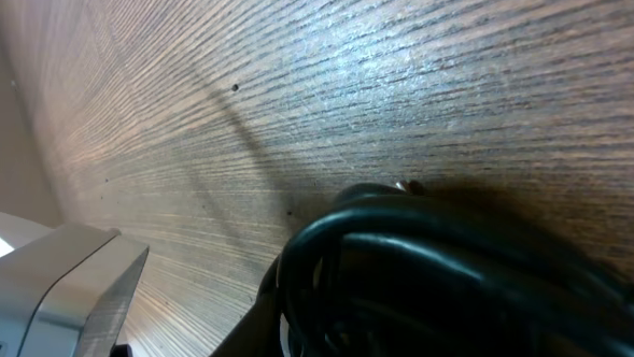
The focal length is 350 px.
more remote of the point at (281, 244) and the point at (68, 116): The point at (68, 116)
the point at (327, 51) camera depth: 0.097m
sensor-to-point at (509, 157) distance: 0.069m
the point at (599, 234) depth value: 0.062m
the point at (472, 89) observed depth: 0.071m
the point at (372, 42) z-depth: 0.085m
